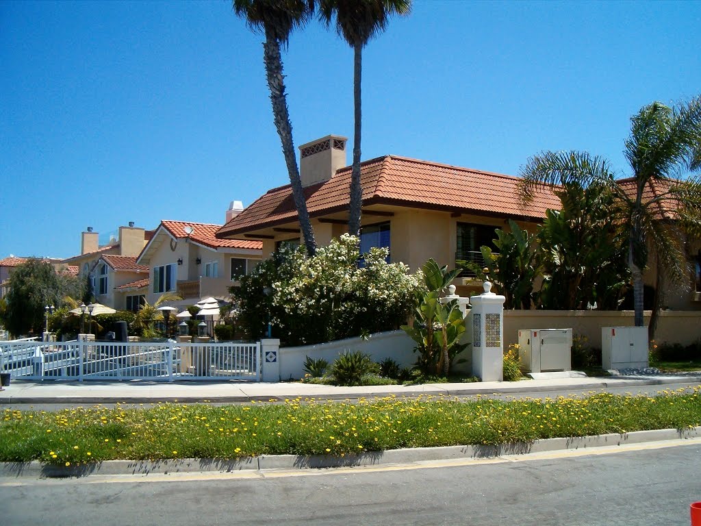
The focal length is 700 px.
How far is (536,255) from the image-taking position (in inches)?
925

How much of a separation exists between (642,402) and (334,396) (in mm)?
6534

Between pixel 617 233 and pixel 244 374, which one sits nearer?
pixel 244 374

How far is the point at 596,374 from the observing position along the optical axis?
1983cm

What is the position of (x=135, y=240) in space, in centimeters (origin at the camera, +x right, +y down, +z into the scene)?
(-1683, -174, 5466)

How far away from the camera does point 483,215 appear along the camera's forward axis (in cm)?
2483

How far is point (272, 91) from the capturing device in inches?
858

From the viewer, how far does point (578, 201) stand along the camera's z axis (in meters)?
22.5

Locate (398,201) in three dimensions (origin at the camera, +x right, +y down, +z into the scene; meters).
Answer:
(1.56, -2.00, 22.52)

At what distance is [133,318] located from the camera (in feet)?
125

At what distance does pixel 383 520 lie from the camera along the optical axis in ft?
21.5

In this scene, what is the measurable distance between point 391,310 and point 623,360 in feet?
23.1

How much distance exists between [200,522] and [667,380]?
1578 centimetres

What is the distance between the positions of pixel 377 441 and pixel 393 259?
16052 millimetres

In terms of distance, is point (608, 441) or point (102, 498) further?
point (608, 441)

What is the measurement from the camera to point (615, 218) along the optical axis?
22641 mm

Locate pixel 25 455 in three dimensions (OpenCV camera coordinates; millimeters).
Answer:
(-3692, 2182, 7922)

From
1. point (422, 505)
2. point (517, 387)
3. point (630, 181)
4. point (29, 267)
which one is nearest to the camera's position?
point (422, 505)

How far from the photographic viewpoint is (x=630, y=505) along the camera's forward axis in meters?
7.09

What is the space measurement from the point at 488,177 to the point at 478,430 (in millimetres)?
19237

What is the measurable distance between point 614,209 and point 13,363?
18428 mm

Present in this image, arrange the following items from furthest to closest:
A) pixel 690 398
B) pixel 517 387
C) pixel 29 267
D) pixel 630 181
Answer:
pixel 29 267 > pixel 630 181 > pixel 517 387 > pixel 690 398

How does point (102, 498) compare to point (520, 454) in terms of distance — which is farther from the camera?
point (520, 454)
